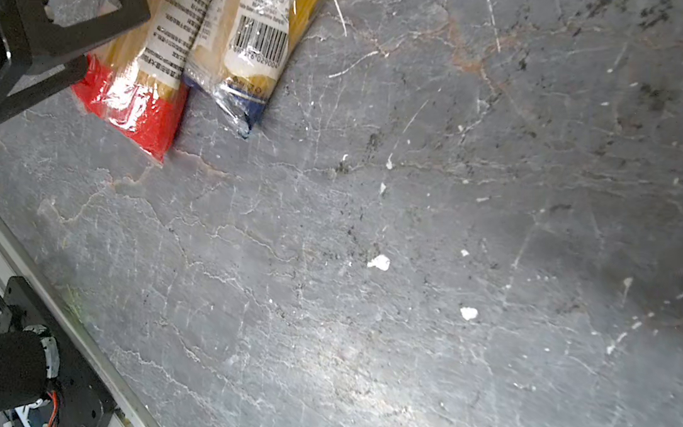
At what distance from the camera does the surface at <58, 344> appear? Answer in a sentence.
The surface at <58, 344> lies at roughly 363 millimeters from the camera.
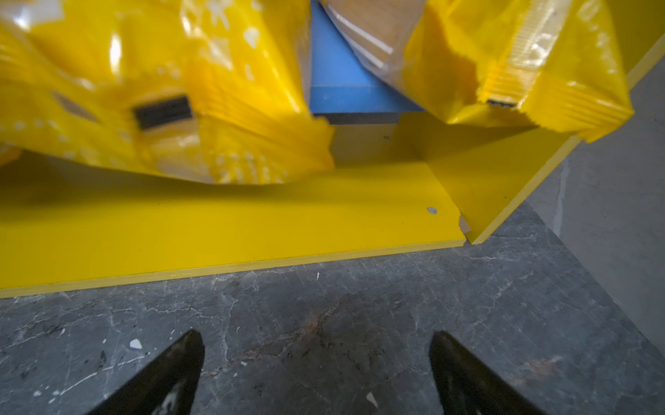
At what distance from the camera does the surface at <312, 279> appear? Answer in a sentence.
The surface at <312, 279> lies at roughly 199 millimeters from the camera.
